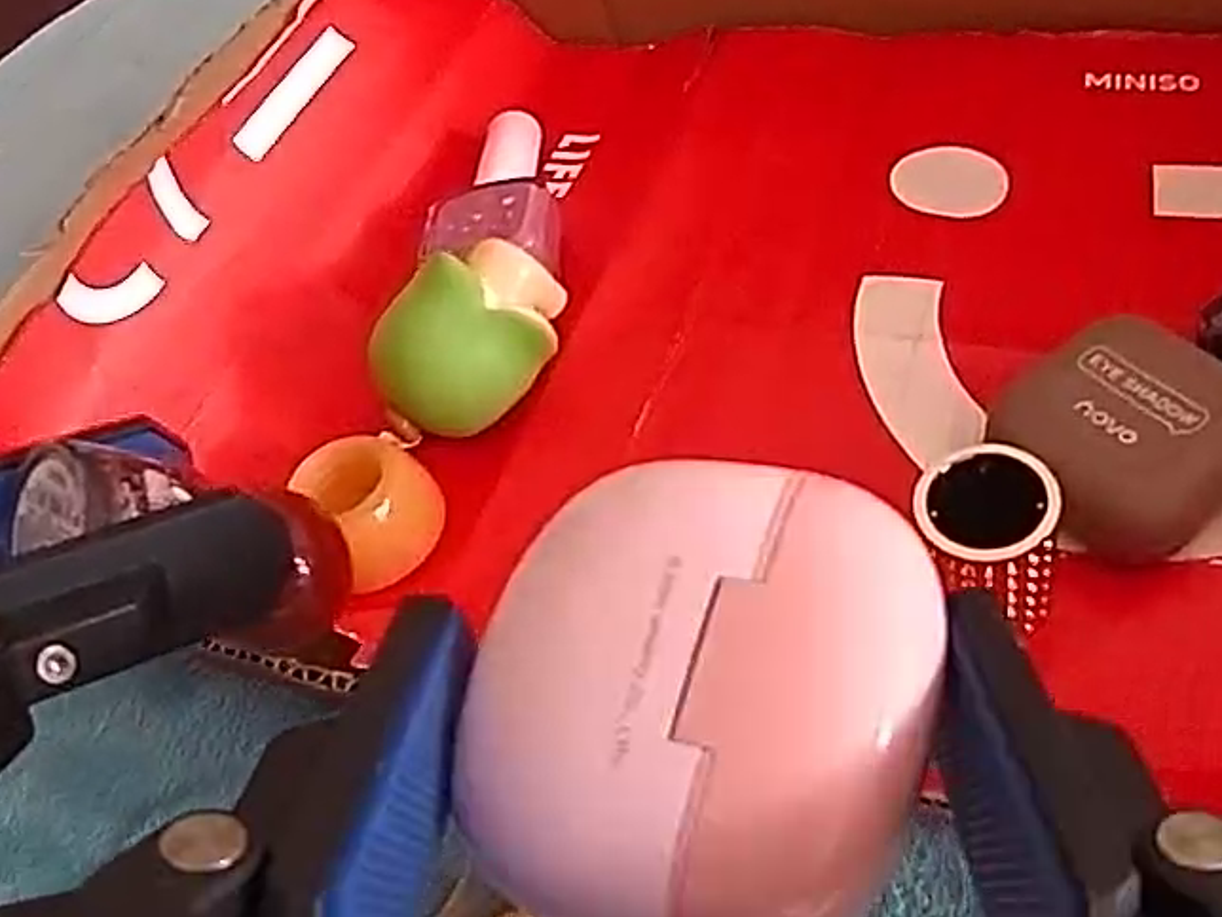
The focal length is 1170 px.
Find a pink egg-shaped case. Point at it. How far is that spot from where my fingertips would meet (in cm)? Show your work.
Where the fingertips would meet: at (705, 645), depth ~ 12.9 cm
Pink egg-shaped case: at (703, 747), depth ~ 9.3 cm
Ahead = object depth - fingertip depth = 9.3 - 12.9 = -3.6 cm
Right of the fingertips ~ 0.0 cm
Down from the fingertips ~ -0.1 cm
Straight-line distance = sqrt(ahead**2 + right**2 + down**2) = sqrt((-3.6)**2 + 0.0**2 + (-0.1)**2) = 3.6 cm
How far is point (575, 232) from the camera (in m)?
0.318
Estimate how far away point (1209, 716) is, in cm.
17.9
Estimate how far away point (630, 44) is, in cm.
39.2
